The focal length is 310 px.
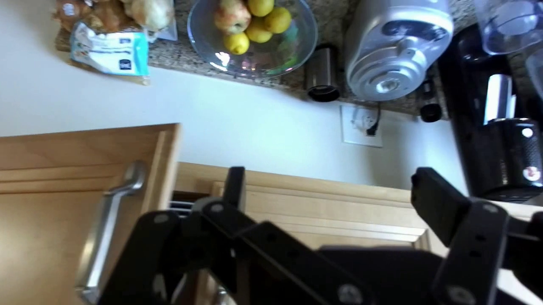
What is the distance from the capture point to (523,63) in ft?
2.643

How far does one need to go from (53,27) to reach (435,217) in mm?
984

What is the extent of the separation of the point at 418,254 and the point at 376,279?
0.020 metres

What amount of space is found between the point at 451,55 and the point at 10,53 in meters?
1.108

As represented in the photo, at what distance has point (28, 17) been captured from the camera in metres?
0.792

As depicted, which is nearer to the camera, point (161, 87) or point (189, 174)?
point (189, 174)

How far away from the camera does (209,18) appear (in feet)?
2.337

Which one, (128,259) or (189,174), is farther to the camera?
(189,174)

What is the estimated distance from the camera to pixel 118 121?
0.774 meters

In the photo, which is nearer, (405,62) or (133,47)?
(405,62)

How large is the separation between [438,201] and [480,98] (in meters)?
0.738

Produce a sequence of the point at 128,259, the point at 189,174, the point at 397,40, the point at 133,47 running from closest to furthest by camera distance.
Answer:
the point at 128,259, the point at 189,174, the point at 397,40, the point at 133,47

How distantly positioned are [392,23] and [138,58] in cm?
58.2

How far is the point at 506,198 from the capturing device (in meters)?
0.676

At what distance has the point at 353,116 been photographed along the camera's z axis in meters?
0.931

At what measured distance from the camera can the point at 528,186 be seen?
0.629 metres

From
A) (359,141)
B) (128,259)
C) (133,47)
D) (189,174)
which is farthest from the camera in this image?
(359,141)

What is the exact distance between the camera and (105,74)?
0.801 meters

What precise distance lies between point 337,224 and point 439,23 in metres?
0.472

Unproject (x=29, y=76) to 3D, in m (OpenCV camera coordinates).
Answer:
(-0.591, -0.187, 0.754)

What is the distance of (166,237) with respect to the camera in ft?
0.320

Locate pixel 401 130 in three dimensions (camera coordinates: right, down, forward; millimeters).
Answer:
(397, -70, 964)

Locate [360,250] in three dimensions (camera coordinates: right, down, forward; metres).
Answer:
(0.027, 0.030, 0.097)
